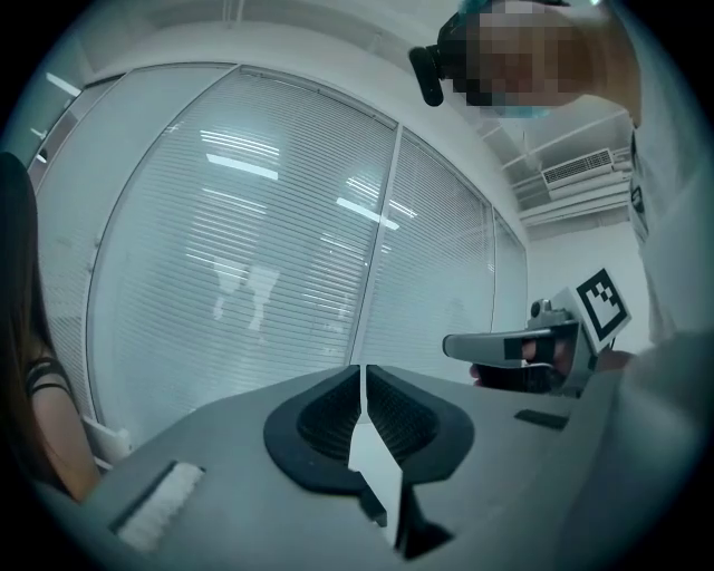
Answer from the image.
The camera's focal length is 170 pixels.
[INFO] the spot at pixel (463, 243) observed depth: 98 centimeters
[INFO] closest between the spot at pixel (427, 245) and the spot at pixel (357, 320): the spot at pixel (357, 320)
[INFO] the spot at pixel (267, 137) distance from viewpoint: 52 centimeters
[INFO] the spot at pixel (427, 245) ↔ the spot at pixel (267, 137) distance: 90 centimeters
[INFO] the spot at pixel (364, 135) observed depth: 72 centimeters
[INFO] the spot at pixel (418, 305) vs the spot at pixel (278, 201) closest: the spot at pixel (278, 201)
